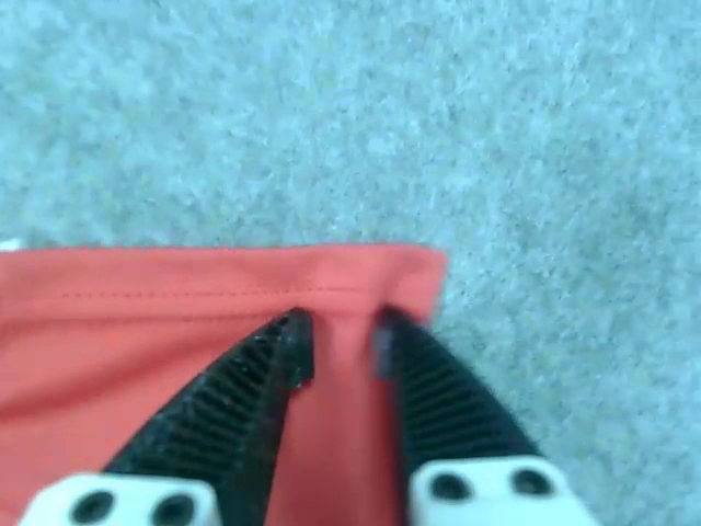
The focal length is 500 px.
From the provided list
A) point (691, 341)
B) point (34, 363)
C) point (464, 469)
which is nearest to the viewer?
point (464, 469)

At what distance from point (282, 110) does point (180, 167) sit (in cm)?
2.7

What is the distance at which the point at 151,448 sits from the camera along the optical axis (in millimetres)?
85

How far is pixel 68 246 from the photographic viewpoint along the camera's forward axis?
110 millimetres

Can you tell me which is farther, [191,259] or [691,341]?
[691,341]

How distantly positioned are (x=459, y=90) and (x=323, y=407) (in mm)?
84

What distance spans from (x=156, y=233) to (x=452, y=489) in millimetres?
81

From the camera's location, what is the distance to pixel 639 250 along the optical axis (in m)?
0.14

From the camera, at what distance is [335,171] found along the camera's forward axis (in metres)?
0.12

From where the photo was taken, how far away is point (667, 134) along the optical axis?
0.432 ft

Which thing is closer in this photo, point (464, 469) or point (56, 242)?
point (464, 469)

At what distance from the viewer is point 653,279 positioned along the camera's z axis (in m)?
0.14

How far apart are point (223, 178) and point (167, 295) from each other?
0.03 meters

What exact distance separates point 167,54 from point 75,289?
0.181ft

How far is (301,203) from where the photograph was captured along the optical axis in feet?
0.39

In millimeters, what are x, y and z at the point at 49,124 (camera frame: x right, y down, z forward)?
(-63, -28, 107)

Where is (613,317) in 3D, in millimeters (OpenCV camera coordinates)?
(73, 16, 136)

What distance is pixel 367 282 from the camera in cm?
11.9

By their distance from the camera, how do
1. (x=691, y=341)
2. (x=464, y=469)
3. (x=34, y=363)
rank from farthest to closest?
(x=691, y=341), (x=34, y=363), (x=464, y=469)

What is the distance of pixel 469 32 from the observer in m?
0.12

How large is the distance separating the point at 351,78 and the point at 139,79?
1.85 inches

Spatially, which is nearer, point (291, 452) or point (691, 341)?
point (291, 452)

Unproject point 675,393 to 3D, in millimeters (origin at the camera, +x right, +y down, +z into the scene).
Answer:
(95, 39, 143)
